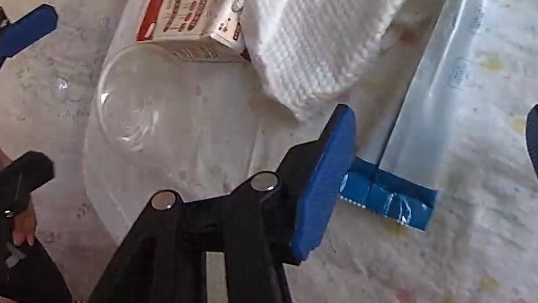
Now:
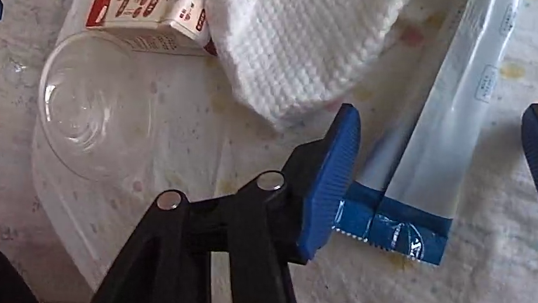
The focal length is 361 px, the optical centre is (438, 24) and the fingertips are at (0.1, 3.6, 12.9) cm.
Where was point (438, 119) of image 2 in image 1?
[418, 105]
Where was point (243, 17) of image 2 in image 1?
[270, 28]
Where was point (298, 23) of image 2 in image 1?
[315, 30]
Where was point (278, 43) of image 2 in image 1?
[300, 47]
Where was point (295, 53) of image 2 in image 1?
[312, 55]
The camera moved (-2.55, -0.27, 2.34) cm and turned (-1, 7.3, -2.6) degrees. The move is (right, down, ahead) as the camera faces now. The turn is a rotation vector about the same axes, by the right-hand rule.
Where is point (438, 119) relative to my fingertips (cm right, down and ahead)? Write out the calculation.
Same point in image 1: (418, 105)
Lens distortion: small
With the camera's turn undone = (418, 105) rotated by (1, -7.3, 2.6) degrees = (368, 98)
Shift in x = 368 − 438 = -70 px
Pixels from centre = 368 − 438 = -70 px
Depth = (focal length × move right − pixels from centre × move ahead) ÷ shift = (361 × (-2.55) − (-70) × 2.34) ÷ (-70) = (-920.55 − (-163.8)) ÷ (-70) = -756.75 ÷ (-70) = 10.8 cm
Right of the camera = (x − centre x) × depth ÷ focal length = (438 − 438) × 10.8 ÷ 361 = 0.0 cm
Down from the camera = (y − centre y) × depth ÷ focal length = (119 − 24) × 10.8 ÷ 361 = 2.8 cm
Offset = (right, down, depth) − fingertips = (0.0, 2.8, 10.8) − (0.1, 3.6, 12.9) = (-0.1, -0.8, -2.1) cm
Between the fingers? maybe
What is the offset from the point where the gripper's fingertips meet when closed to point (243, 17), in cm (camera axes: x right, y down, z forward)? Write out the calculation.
Same point in image 1: (270, 28)
Lens distortion: too large to triangulate
Estimated depth ≈ 14.0 cm
Right of the camera ≈ -8.5 cm
Down from the camera ≈ -0.3 cm
Offset = (right, down, depth) − fingertips = (-8.5, -0.3, 14.0) − (0.1, 3.6, 12.9) = (-8.6, -3.9, 1.1) cm
Between the fingers? no
